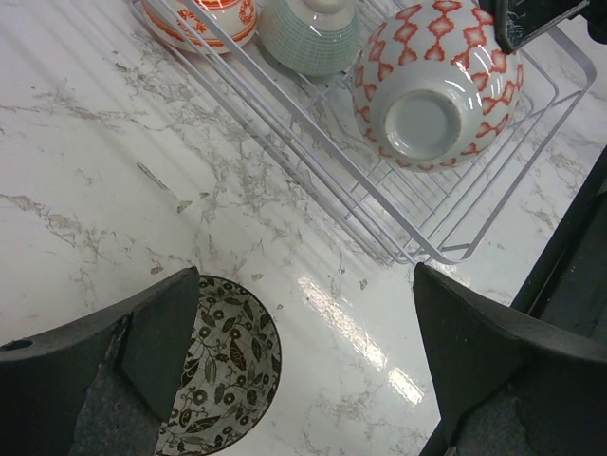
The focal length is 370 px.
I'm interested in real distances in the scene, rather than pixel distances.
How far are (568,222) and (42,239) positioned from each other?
1.889ft

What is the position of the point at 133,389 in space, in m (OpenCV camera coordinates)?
(-0.045, 0.041, 0.094)

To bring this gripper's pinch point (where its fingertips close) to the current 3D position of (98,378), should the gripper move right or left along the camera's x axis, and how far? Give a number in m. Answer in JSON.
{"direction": "left", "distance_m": 0.043}

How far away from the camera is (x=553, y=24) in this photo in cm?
23.6

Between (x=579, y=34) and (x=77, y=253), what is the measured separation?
77.5cm

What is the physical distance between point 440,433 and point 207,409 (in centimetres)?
21.8

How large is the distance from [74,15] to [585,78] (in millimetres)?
691

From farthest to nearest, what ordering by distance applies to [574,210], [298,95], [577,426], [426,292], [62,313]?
[574,210] → [298,95] → [62,313] → [426,292] → [577,426]

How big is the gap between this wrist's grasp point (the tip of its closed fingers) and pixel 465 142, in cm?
15.7

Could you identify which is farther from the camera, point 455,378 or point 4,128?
point 4,128

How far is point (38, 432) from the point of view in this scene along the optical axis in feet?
0.215

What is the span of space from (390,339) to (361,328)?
31mm

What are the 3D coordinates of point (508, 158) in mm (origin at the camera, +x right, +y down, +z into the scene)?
(249, -88, 460)

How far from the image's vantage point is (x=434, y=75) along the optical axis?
8.80 inches

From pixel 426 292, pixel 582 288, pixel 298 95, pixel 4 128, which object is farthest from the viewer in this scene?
pixel 582 288

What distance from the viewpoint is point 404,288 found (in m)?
0.376

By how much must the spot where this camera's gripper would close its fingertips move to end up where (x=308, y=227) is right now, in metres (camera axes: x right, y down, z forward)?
(0.001, -0.020, 0.215)

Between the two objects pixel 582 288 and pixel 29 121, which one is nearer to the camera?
pixel 29 121

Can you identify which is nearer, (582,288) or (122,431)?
(122,431)

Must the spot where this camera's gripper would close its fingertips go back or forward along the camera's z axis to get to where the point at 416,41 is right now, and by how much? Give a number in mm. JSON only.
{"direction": "forward", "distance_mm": 80}

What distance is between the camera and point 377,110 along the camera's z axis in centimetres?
25.1

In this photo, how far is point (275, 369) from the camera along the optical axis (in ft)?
0.872

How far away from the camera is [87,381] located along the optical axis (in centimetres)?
7.5

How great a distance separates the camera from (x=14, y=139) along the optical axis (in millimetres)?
311

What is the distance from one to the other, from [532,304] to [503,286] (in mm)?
43

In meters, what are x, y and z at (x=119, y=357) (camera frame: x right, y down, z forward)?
(-0.045, 0.030, 0.088)

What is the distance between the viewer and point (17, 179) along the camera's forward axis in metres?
0.303
